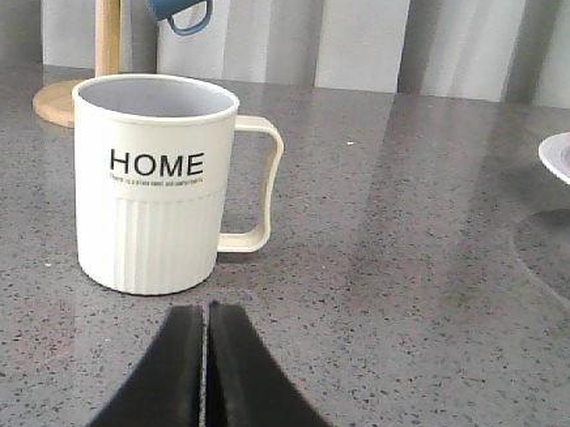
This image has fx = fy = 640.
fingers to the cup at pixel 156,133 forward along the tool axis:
18.0 centimetres
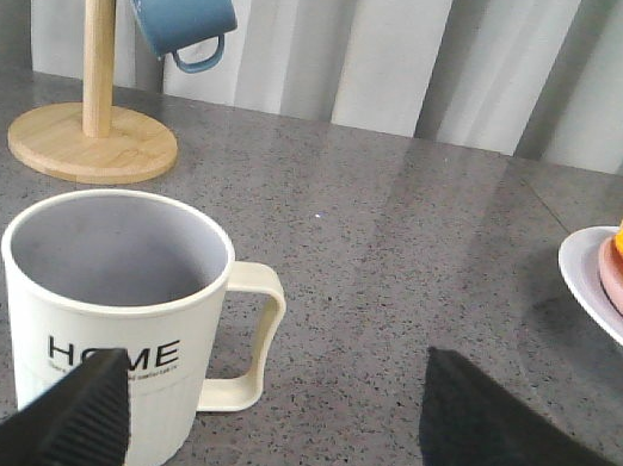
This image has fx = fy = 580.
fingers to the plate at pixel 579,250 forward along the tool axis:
29.6 centimetres
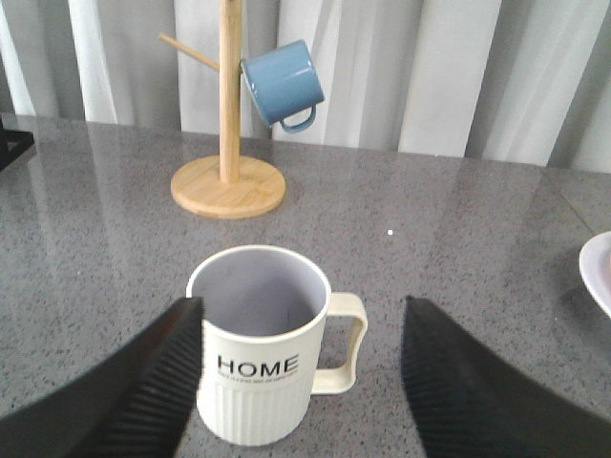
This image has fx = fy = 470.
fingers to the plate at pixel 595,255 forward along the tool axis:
29.5 centimetres
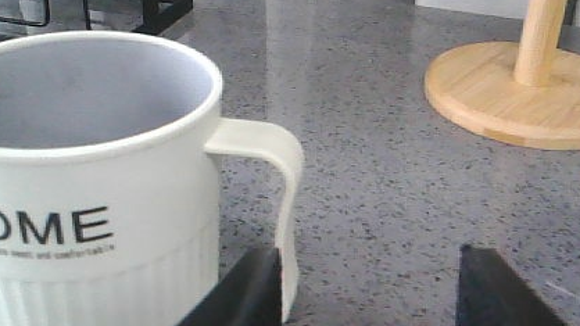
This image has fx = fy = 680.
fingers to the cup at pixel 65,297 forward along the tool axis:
6.7 centimetres
